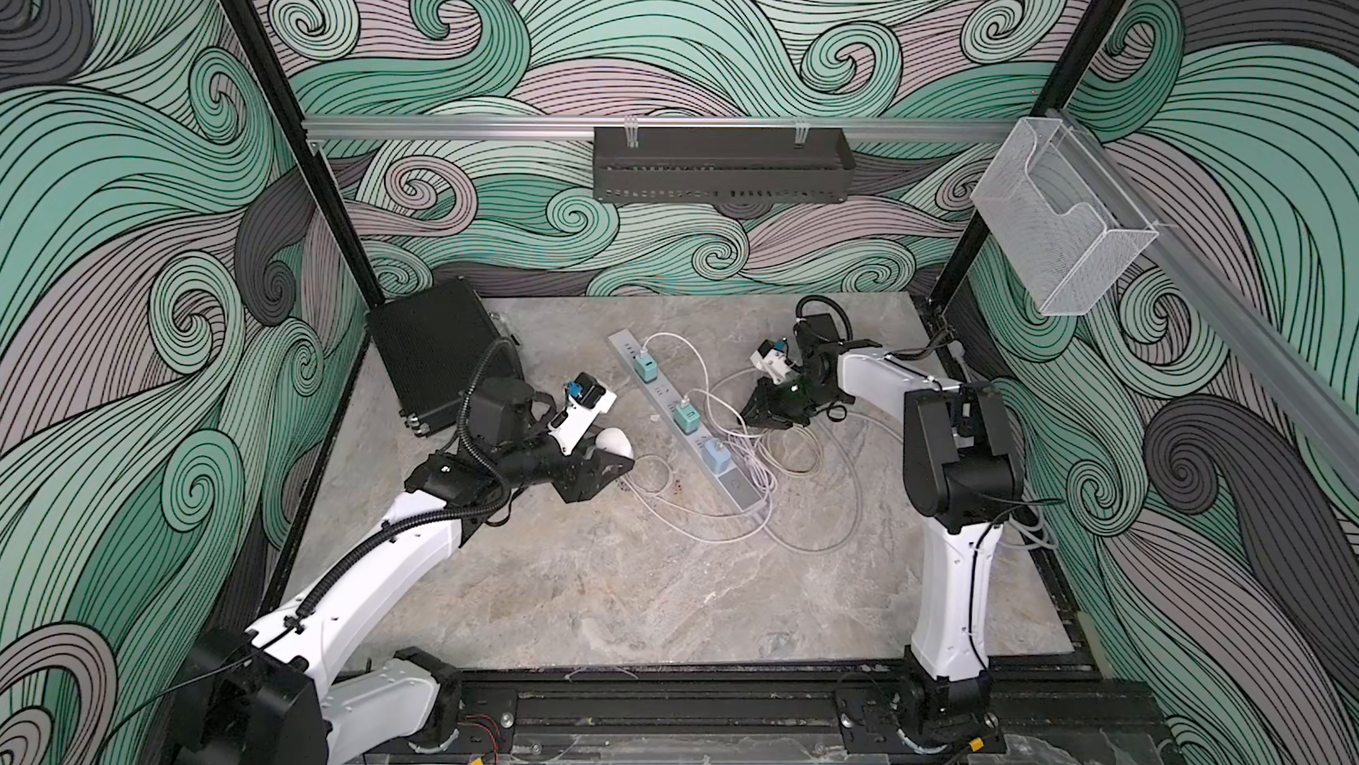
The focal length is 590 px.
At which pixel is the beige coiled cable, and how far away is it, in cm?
(762, 548), 89.9 cm
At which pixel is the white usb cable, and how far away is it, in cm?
(769, 500), 91.9 cm
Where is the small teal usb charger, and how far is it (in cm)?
(647, 370), 103.5 cm
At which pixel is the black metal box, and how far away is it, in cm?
(429, 329), 110.8 cm
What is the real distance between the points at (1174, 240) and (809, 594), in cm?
64.6
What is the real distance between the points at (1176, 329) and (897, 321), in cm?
49.0
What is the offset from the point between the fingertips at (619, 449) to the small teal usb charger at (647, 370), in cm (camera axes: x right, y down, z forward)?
4.3, -9.6, 24.9
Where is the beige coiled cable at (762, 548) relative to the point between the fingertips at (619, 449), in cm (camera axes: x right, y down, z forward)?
21.4, 16.9, 11.4
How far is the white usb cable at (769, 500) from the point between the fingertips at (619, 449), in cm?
28.5
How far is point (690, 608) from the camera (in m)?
0.84
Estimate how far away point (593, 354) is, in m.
1.14
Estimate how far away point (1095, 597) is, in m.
0.86
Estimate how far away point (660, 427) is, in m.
1.04
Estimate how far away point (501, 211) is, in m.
1.11
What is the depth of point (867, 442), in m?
1.02
